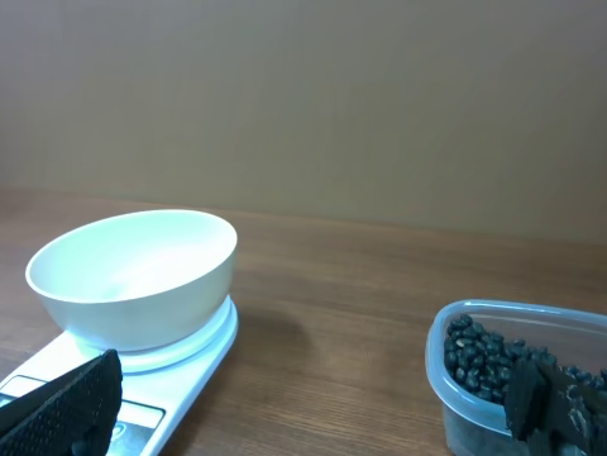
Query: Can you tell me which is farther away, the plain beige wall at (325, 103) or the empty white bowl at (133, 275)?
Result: plain beige wall
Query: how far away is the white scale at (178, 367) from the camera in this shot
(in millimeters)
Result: 331
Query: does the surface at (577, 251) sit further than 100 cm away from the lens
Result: No.
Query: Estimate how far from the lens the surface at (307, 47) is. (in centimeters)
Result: 56.2
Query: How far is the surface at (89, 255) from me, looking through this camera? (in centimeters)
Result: 38.8
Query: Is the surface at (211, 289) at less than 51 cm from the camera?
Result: Yes.
